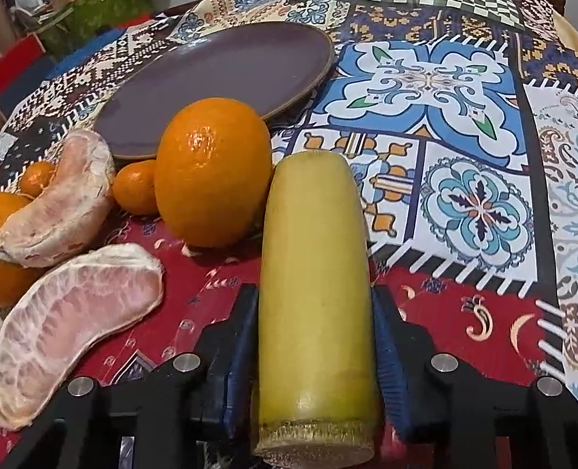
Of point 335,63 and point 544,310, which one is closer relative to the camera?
point 544,310

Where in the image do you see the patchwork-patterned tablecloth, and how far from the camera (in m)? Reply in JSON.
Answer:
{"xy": [484, 150], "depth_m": 0.170}

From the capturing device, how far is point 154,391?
69 mm

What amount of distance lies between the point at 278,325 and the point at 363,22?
0.949 feet

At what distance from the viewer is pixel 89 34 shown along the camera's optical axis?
120.2 centimetres

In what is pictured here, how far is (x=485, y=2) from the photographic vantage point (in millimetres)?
315

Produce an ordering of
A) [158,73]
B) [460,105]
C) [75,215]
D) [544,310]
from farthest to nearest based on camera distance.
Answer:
1. [158,73]
2. [460,105]
3. [75,215]
4. [544,310]

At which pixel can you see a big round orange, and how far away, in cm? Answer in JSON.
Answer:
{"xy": [213, 172], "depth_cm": 12.6}

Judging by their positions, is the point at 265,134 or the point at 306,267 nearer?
the point at 306,267

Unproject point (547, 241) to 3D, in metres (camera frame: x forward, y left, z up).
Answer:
(0.135, -0.120, -0.005)

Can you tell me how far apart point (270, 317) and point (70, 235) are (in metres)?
0.11

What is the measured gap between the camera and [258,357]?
0.320 feet

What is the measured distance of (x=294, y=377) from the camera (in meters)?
0.09

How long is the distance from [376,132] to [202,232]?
0.10 metres

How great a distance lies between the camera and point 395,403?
0.07 metres

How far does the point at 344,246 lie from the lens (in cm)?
11.2

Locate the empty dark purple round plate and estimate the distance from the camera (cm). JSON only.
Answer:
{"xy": [218, 81], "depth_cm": 26.5}

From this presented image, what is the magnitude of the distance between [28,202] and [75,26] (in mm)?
1552

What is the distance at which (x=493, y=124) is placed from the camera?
180 mm

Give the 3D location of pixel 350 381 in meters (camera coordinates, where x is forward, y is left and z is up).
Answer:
(0.086, -0.015, -0.038)
